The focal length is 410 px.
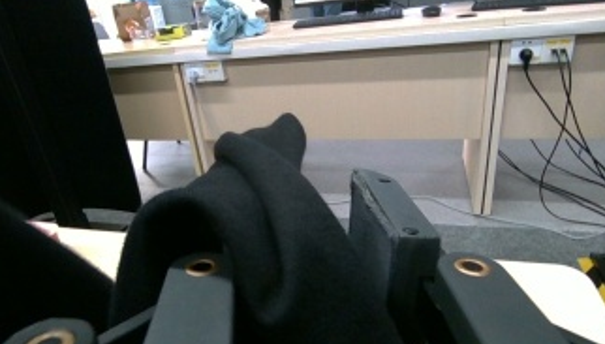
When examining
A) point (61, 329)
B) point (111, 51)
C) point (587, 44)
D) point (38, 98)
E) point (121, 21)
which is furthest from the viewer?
point (121, 21)

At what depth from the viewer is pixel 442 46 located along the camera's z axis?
55.49 inches

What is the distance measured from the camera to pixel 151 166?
2.46 m

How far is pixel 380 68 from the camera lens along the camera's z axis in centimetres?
148.4

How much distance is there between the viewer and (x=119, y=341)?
6.3cm

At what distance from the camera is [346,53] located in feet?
4.88

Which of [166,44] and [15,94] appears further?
[166,44]

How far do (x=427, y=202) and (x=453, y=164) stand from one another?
1.272 ft

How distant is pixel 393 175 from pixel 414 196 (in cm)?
21.4

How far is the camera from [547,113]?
55.86 inches

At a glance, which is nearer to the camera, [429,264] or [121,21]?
[429,264]

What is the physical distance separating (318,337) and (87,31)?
148.8 centimetres

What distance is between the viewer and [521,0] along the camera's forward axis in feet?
5.11

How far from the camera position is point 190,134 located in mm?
1821

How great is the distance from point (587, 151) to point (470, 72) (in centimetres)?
46.2

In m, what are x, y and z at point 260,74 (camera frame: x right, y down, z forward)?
(-0.168, -0.384, 1.603)

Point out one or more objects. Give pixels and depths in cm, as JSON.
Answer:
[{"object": "cloth", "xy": [254, 232], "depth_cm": 7.4}]

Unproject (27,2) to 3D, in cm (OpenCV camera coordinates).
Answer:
(-89.6, -55.1, 126.7)
